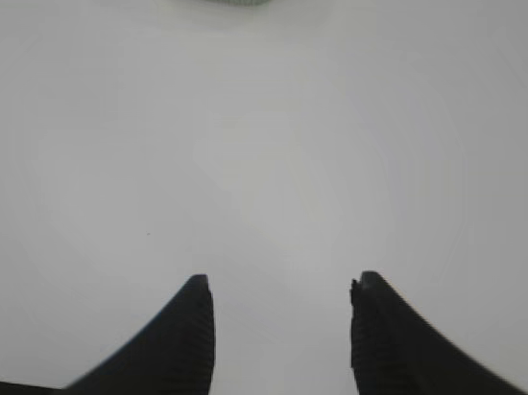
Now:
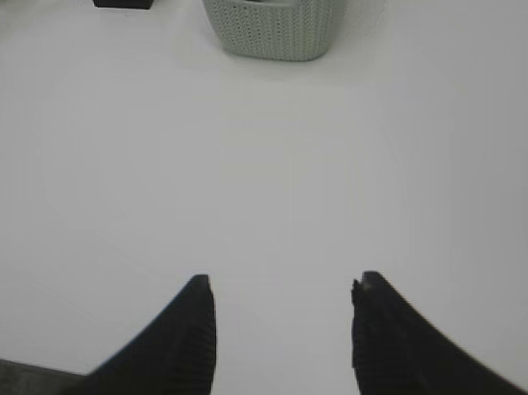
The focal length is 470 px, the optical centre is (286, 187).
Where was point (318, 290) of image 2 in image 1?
[265, 294]
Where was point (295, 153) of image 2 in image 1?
[242, 136]
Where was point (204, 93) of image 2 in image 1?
[135, 46]
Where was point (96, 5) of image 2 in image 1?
out of view
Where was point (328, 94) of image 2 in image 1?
[279, 55]
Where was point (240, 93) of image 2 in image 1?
[177, 48]
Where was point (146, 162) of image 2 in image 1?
[76, 144]
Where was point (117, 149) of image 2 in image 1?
[39, 125]
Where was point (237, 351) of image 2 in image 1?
hidden
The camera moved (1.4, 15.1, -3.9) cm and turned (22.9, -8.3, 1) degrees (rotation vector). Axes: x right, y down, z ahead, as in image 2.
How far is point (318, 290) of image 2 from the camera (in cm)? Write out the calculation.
Match in image 1: (265, 294)
Lens distortion: small
Corrected for the turn = (265, 294) rotated by (-22.9, 8.3, -1) degrees = (341, 526)
Disparity in y = 526 - 290 = 236 px
Pixels from centre = 526 - 187 = 339 px
Depth = (focal length * move down - pixels from centre * move ahead) / disparity = (470 * 15.1 - 339 * (-3.9)) / 236 = (7097 - (-1322.1)) / 236 = 8419.1 / 236 = 35.7 cm
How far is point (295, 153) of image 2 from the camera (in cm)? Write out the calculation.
Match in image 1: (242, 136)
Lens distortion: small
Corrected for the turn = (242, 136) rotated by (-22.9, 8.3, -1) degrees = (312, 328)
Disparity in y = 328 - 153 = 175 px
Pixels from centre = 328 - 187 = 141 px
Depth = (focal length * move down - pixels from centre * move ahead) / disparity = (470 * 15.1 - 141 * (-3.9)) / 175 = (7097 - (-549.9)) / 175 = 7646.9 / 175 = 43.7 cm
